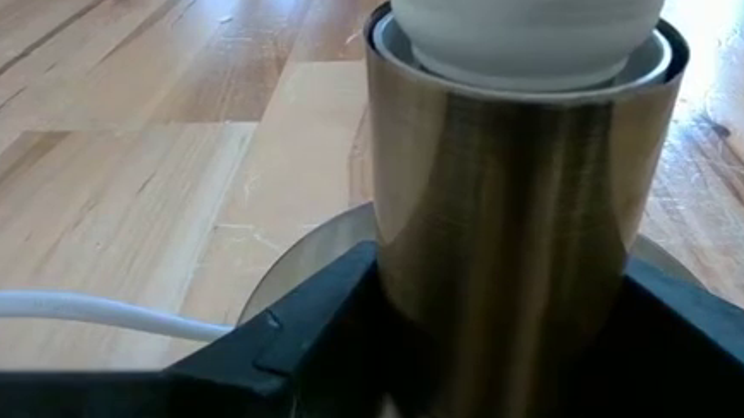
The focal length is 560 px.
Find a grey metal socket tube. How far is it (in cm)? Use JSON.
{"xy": [513, 172], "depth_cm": 6.6}
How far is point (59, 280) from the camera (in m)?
0.151
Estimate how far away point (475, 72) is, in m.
0.064
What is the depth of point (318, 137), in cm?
20.8
